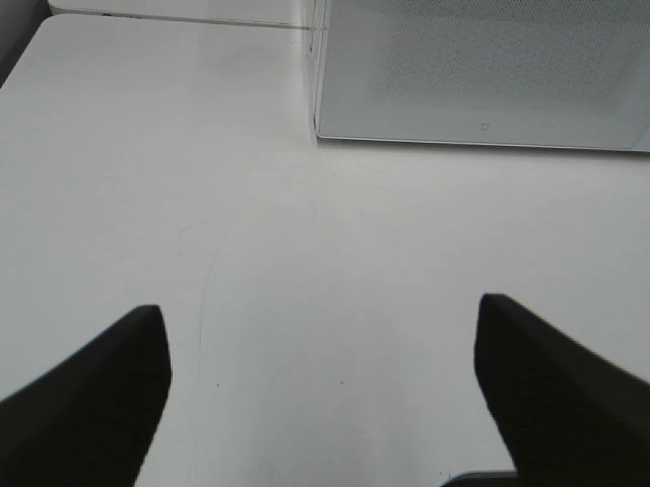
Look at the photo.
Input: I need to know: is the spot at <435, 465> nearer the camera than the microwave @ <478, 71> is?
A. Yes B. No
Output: A
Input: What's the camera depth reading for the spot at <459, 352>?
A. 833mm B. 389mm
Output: B
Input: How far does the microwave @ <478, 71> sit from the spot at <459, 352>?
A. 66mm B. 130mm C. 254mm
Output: C
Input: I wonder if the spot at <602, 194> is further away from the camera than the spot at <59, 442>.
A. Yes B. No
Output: A
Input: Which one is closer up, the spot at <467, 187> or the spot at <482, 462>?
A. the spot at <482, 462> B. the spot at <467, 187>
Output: A
